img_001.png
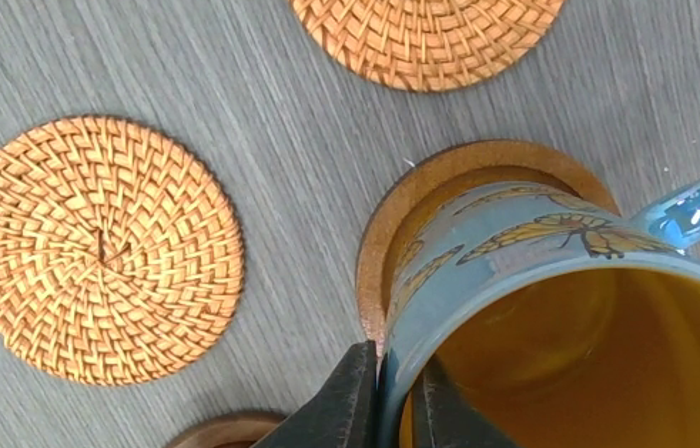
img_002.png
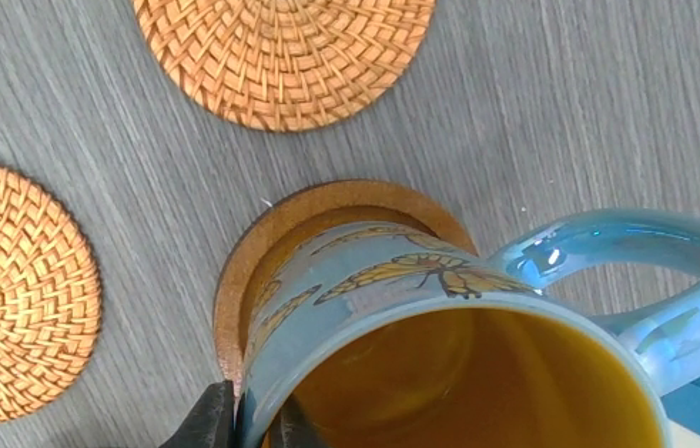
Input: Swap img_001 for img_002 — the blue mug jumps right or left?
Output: left
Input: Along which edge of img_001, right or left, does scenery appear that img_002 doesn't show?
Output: left
